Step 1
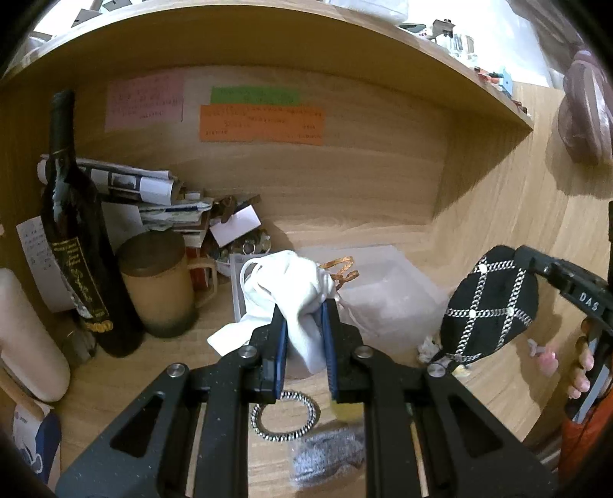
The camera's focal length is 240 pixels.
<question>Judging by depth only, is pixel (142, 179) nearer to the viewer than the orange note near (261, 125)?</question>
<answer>yes</answer>
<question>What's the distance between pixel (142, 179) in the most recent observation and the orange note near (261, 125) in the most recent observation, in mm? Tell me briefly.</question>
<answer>It comes to 204 mm.</answer>
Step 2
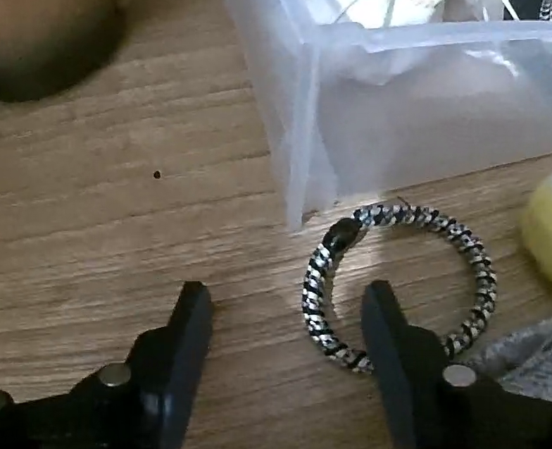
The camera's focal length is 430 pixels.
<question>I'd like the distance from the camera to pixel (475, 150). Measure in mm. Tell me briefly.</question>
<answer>Depth: 139 mm.</answer>
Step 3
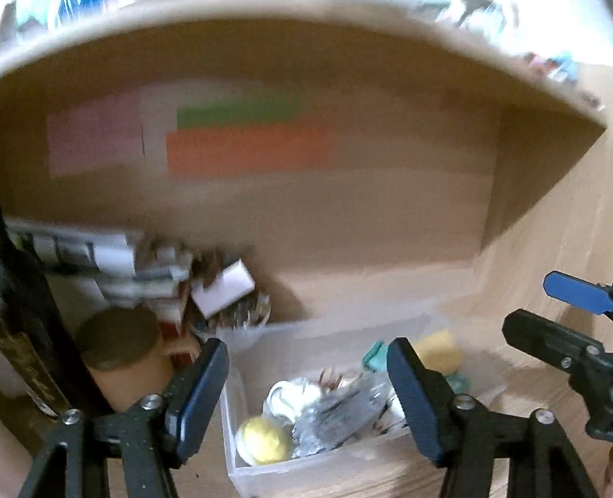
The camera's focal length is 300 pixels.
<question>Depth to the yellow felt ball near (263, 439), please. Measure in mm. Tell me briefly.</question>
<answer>Roughly 180 mm.</answer>
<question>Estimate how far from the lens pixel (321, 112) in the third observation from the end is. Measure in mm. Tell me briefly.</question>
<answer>Approximately 343 mm.</answer>
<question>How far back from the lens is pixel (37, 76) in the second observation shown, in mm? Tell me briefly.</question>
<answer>That's 162 mm.</answer>
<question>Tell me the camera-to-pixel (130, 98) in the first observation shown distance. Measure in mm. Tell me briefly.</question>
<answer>Roughly 231 mm from the viewpoint.</answer>
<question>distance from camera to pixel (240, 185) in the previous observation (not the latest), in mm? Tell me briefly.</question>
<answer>About 150 mm from the camera.</answer>
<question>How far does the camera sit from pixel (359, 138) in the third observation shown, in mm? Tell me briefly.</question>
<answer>Somewhere near 364 mm.</answer>
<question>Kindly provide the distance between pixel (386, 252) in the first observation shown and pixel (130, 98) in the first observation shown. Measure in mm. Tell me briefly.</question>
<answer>My estimate is 488 mm.</answer>
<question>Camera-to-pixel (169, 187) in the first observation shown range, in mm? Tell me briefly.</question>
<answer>Approximately 220 mm.</answer>
